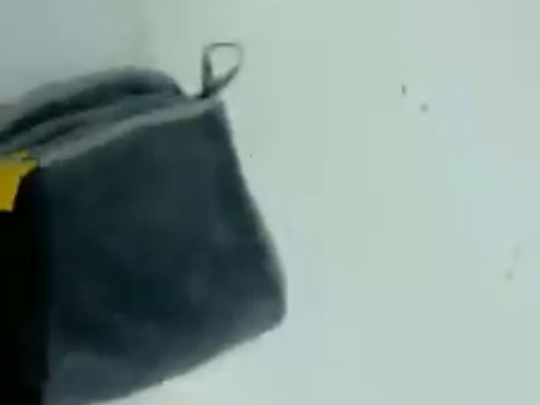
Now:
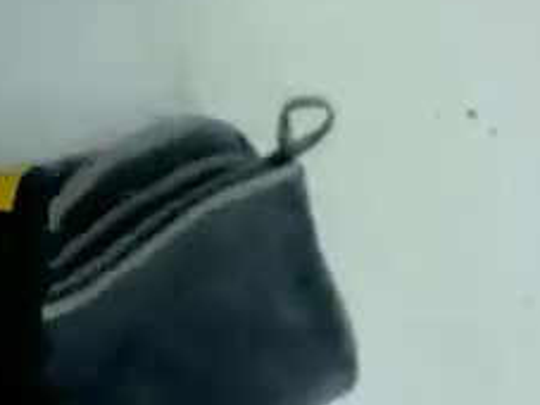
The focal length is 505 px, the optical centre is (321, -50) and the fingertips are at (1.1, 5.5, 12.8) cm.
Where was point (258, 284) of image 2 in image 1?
[188, 203]
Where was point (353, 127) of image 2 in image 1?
[296, 94]
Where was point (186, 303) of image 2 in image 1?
[123, 207]
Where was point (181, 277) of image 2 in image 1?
[117, 181]
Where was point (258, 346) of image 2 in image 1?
[187, 259]
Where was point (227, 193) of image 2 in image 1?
[154, 114]
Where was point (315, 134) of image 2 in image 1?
[231, 72]
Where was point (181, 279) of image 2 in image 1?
[117, 183]
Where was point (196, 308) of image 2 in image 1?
[132, 214]
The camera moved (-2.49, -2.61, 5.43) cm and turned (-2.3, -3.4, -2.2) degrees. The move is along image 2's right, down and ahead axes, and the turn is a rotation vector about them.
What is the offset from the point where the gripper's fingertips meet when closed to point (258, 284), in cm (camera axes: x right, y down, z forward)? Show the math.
Same point in image 1: (188, 203)
Lens distortion: too large to triangulate
Depth by eye ≈ 20.7 cm
Right of the camera ≈ -3.1 cm
Down from the camera ≈ 16.4 cm
Offset = (right, down, depth) - fingertips = (-3.1, 16.4, 20.7) - (1.1, 5.5, 12.8) = (-4.2, 10.9, 7.9) cm
Is that point where the fingertips would close? no
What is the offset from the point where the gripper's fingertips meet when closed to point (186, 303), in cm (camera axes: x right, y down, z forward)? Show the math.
Same point in image 1: (123, 207)
Lens distortion: too large to triangulate
Depth by eye ≈ 18.4 cm
Right of the camera ≈ -6.2 cm
Down from the camera ≈ 16.2 cm
Offset = (right, down, depth) - fingertips = (-6.2, 16.2, 18.4) - (1.1, 5.5, 12.8) = (-7.3, 10.7, 5.6) cm
Is that point where the fingertips would close? no
